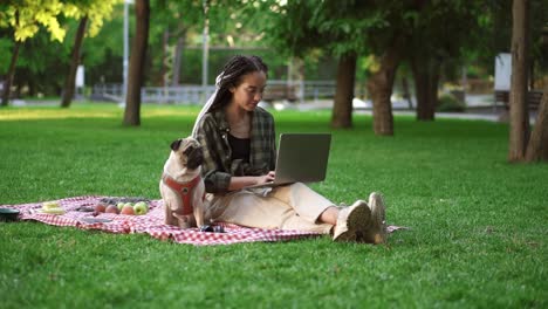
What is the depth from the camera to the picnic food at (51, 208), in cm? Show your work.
Edge pixels: (41, 209), (64, 209)
True span across the line of sight ≈ 22.1 cm
Apparent span = 64 - 41 = 23 px
Focal length ≈ 980 px
Depth = focal length · true span / apparent span = 980 · 22.1 / 23 = 941.7 cm
